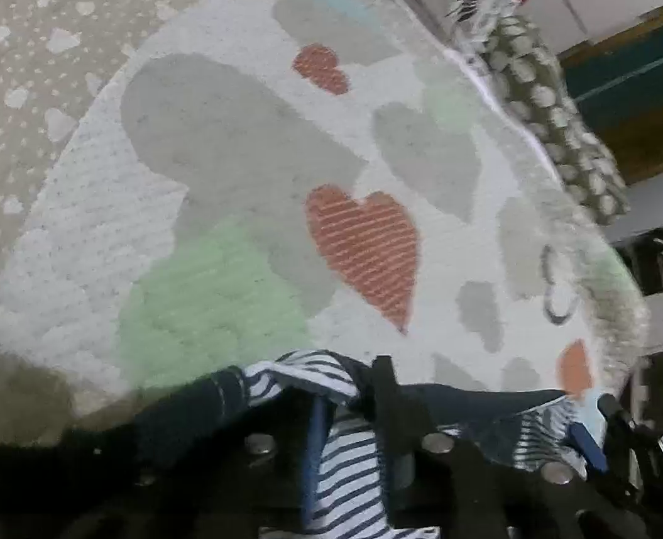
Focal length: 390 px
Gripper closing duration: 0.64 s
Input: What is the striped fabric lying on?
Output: The heart-patterned cover
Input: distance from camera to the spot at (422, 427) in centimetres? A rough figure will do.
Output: 9 cm.
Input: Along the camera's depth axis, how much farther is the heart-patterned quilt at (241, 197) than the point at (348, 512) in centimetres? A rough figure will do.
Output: 4 cm.
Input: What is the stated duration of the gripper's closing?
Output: The stated duration is 0.64 s.
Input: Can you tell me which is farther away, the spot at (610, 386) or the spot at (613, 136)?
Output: The spot at (613, 136).
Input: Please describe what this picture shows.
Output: A dark mechanical gripper is positioned over navy fabric and navy-and-white striped fabric, with a light-coloured cover patterned with hearts spread out beyond it.
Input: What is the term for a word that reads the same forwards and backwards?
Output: A palindrome
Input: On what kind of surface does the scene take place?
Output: The scene takes place on what appears to be a bed with a patterned cover.
